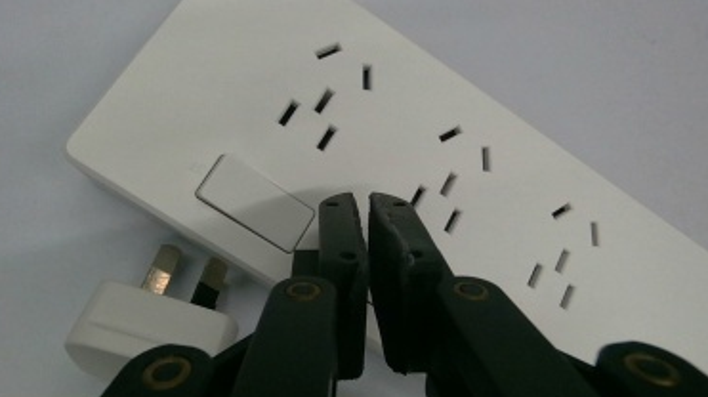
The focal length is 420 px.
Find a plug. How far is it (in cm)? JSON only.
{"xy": [132, 319], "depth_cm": 9.1}
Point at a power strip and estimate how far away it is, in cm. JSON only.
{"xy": [275, 105], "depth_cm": 11.6}
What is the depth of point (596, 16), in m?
0.18
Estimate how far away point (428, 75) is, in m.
0.13
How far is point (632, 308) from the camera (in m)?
0.13
